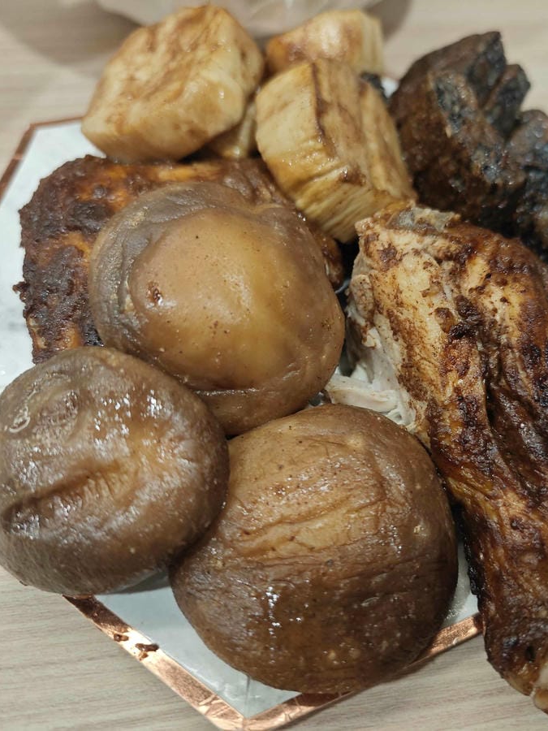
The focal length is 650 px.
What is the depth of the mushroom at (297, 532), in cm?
13.8
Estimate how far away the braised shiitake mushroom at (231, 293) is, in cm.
15.5
